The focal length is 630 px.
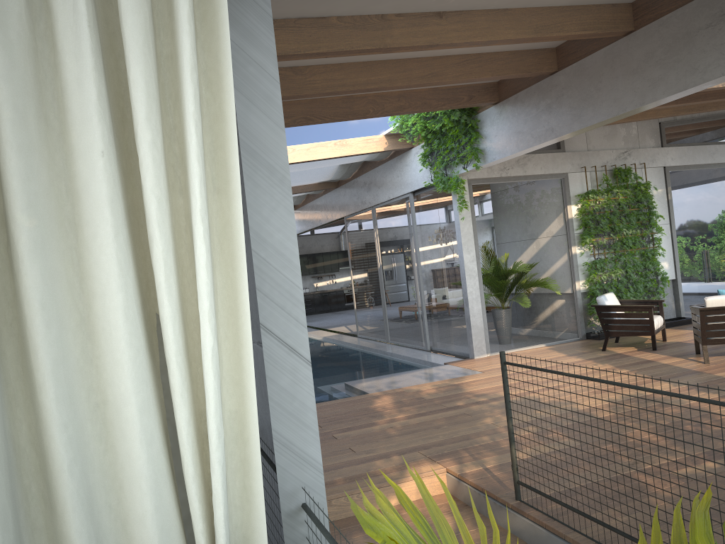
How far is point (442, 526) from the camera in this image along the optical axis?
2.54ft

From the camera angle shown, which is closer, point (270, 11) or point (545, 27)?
point (270, 11)

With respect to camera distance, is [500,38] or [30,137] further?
[500,38]

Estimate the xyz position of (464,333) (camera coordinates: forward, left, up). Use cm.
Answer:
(965, -157, -94)

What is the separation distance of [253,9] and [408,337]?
993 cm

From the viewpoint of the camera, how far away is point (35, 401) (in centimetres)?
146

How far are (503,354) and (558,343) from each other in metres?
6.38

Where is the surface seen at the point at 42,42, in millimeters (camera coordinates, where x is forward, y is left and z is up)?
(1542, 787, 562)

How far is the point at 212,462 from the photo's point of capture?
1.60 metres

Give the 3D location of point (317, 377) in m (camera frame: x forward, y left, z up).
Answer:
(9.72, 0.70, -1.63)

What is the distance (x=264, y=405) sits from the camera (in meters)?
2.68

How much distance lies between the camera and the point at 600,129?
401 inches

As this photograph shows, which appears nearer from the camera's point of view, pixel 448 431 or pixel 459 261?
pixel 448 431

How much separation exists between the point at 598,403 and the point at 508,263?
3.90m

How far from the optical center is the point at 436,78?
636cm

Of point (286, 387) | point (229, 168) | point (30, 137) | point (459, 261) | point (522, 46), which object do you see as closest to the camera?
point (30, 137)

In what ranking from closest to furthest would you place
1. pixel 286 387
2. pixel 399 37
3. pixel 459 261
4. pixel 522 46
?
1. pixel 286 387
2. pixel 399 37
3. pixel 522 46
4. pixel 459 261

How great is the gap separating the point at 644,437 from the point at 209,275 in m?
4.23

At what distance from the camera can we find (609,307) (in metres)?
8.58

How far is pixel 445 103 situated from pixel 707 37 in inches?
125

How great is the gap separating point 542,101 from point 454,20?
2.35m

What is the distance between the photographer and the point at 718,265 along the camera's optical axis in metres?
11.0

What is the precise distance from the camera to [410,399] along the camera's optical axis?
23.0 feet
